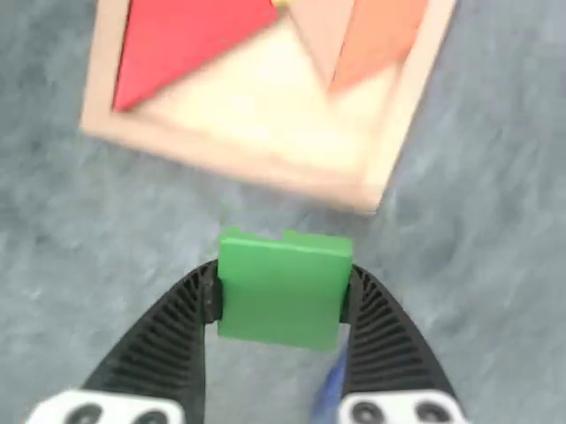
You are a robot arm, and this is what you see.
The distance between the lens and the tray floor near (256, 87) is 15.8 cm.
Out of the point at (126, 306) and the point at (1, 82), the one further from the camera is the point at (126, 306).
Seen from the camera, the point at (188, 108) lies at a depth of 15.7 cm.
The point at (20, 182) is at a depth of 16.2 cm.
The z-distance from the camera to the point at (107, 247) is 17.4 cm.
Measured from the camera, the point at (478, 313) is 20.6 cm away.
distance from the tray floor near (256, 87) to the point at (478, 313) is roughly 15.6 cm
